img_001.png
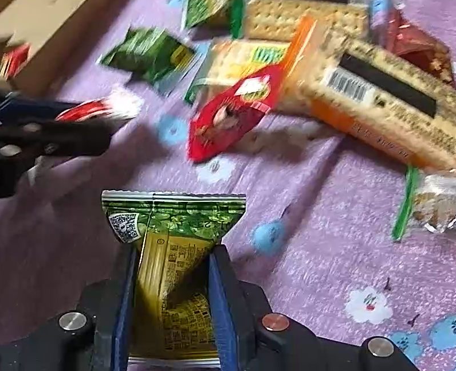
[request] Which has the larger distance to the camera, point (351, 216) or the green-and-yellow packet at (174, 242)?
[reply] Point (351, 216) lies farther out.
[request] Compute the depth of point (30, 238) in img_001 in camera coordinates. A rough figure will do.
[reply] Estimated at 17 cm.
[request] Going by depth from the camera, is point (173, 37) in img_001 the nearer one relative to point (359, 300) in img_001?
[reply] nope
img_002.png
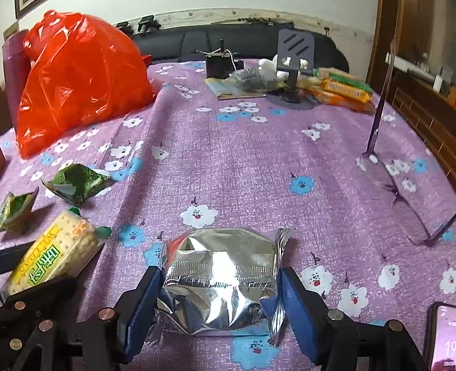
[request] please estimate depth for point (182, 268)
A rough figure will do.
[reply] Around 11 cm.
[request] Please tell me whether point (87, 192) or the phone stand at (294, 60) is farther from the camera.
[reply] Probably the phone stand at (294, 60).
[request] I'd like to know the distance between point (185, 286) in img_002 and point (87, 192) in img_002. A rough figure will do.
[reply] Best guess: 14 cm.
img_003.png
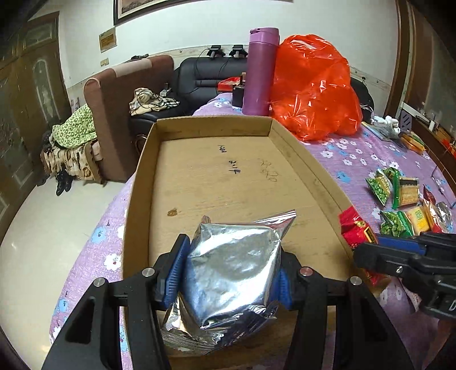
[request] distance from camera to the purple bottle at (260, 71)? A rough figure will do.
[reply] About 30 cm from the camera.
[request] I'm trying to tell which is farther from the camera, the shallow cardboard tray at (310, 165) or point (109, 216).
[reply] The shallow cardboard tray at (310, 165) is further.
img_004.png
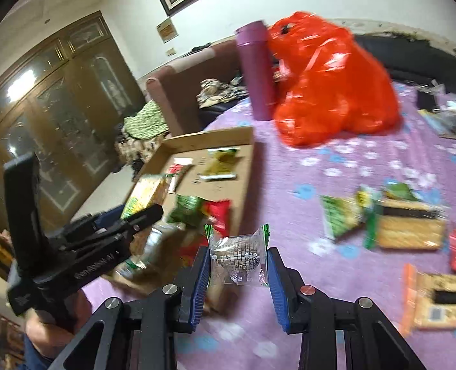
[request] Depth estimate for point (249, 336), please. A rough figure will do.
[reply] Point (249, 336) sits about 14 cm away.
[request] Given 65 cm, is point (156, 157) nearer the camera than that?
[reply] yep
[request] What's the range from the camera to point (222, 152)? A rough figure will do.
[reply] Depth: 32 cm.
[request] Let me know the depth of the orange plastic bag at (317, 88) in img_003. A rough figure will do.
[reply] 26 cm from the camera.
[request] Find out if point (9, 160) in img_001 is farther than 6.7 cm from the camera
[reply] yep
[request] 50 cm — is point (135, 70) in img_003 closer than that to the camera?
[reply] nope
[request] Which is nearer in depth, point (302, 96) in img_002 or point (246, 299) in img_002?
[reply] Point (246, 299) in img_002, I think.
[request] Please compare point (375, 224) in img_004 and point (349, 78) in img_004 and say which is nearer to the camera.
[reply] Closer: point (375, 224) in img_004
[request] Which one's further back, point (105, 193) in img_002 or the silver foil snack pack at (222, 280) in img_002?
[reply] Farther: point (105, 193) in img_002
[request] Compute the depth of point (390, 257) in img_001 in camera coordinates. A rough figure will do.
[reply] Close to 15 cm.
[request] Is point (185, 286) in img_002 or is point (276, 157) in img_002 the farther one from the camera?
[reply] Point (276, 157) in img_002, I'd say.
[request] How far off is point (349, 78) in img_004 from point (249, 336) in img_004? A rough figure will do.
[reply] ~36 cm
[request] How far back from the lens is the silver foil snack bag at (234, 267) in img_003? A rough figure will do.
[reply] I'd say 8 cm.
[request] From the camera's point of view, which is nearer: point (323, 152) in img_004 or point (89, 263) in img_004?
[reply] Should be point (89, 263) in img_004.
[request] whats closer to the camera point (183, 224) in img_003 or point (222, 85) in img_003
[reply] That would be point (183, 224) in img_003.
